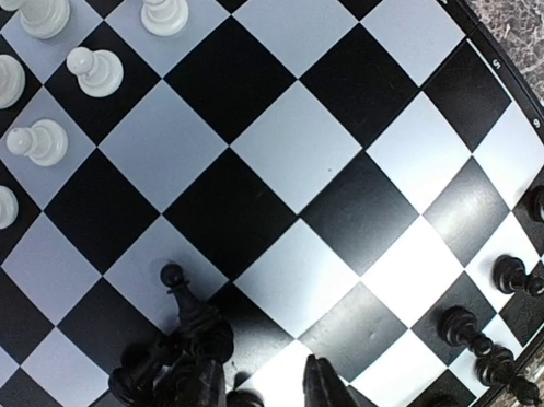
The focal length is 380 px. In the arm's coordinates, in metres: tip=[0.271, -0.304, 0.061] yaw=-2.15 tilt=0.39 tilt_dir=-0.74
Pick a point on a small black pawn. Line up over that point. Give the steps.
Small black pawn: pixel (459, 330)
Where the gripper would land: (258, 327)
Gap right in the image ≈ 0.077 m
Gap up in the image ≈ -0.007 m
Image right, in the arm's axes = (cos(yaw), sin(yaw)) = (cos(-2.15), sin(-2.15)) = (-0.547, -0.837)
Image up, in the arm's axes = (-sin(yaw), cos(yaw)) = (0.837, -0.547)
Move = gap right × image right + gap up × image up = 0.077 × (-0.547, -0.837) + (-0.007) × (0.837, -0.547) = (-0.048, -0.061) m
New position = tip + move = (0.271, -0.304) + (-0.048, -0.061) = (0.223, -0.365) m
Distance to move = √((-0.048)² + (-0.061)²) = 0.078 m
Lined up before the move (within 0.02 m)? 0.078 ≥ 0.02, so no
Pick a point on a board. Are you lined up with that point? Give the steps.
Board: pixel (335, 148)
Where the gripper would land: (258, 327)
Gap right in the image ≈ 0.027 m
Gap up in the image ≈ 0.063 m
Image right, in the arm's axes = (cos(yaw), sin(yaw)) = (cos(-2.15), sin(-2.15)) = (-0.547, -0.837)
Image up, in the arm's axes = (-sin(yaw), cos(yaw)) = (0.837, -0.547)
Move = gap right × image right + gap up × image up = 0.027 × (-0.547, -0.837) + 0.063 × (0.837, -0.547) = (0.038, -0.057) m
New position = tip + move = (0.271, -0.304) + (0.038, -0.057) = (0.309, -0.361) m
Distance to move = √(0.038² + (-0.057)²) = 0.069 m
Lined up (within 0.02 m)? 0.069 ≥ 0.02, so no
